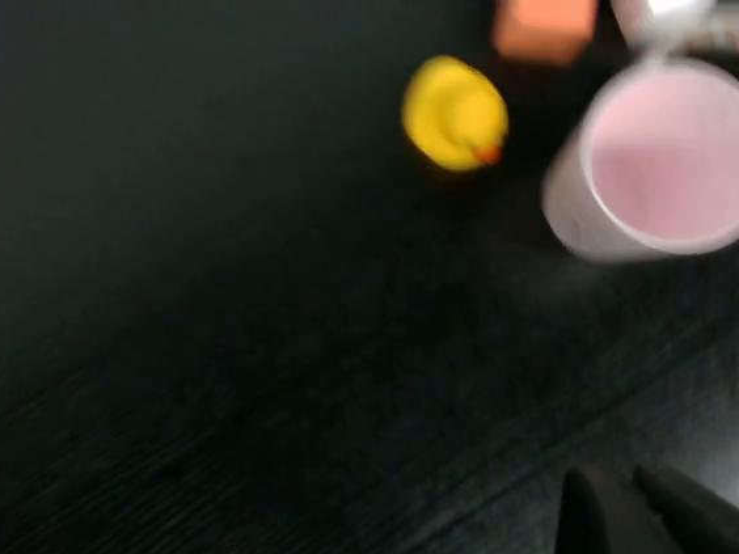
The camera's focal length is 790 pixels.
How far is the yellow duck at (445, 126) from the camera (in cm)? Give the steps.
Physical span ≈ 5.1 cm
Edge pixels: (422, 150), (489, 83)
Apparent span = sqrt((489 - 422)^2 + (150 - 83)^2) = 95 px
Depth = focal length * physical span / apparent span = 790 * 5.1 / 95 = 42.4 cm
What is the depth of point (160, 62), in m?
0.447
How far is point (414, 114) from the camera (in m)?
0.437
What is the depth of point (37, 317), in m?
0.416
